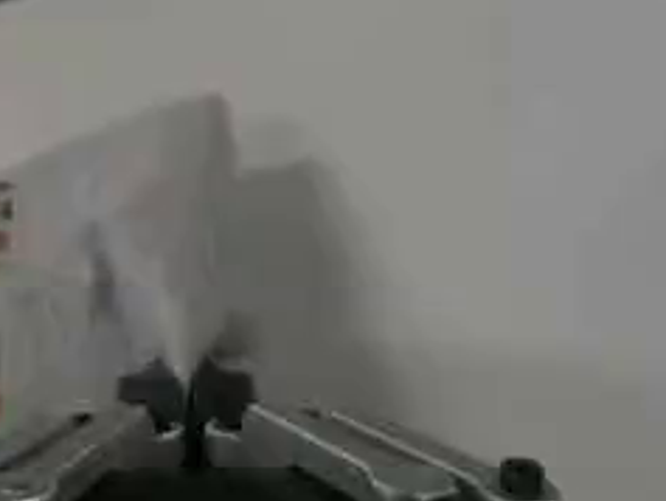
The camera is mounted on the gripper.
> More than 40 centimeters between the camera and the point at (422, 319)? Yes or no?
No.
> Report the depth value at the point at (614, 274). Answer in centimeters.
26.5 centimeters.
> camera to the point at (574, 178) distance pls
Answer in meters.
0.299 meters.
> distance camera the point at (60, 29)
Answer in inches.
19.3 inches.
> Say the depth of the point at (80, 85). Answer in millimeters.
431 millimeters.
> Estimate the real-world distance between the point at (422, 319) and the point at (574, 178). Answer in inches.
2.8 inches.
